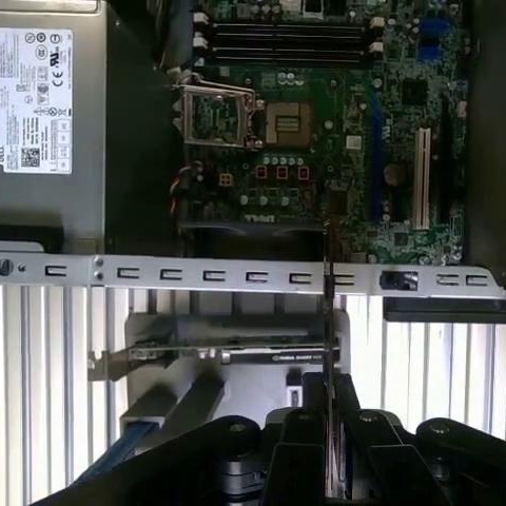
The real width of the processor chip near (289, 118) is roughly 4.0 centimeters.
